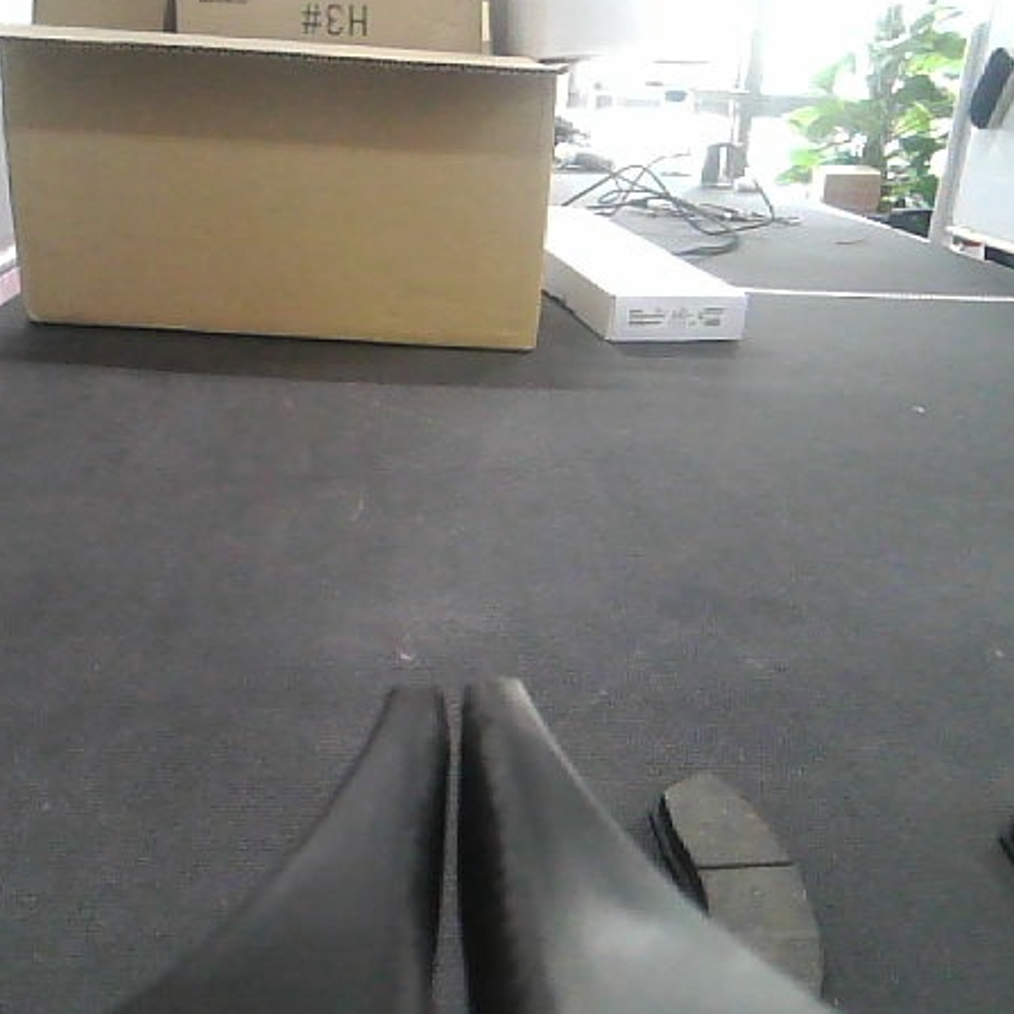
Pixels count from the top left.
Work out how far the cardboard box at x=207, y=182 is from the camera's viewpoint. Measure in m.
I'd estimate 0.942m.
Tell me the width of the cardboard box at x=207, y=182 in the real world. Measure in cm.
I'd estimate 24.8cm.
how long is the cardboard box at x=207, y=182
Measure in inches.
Roughly 17.5in.
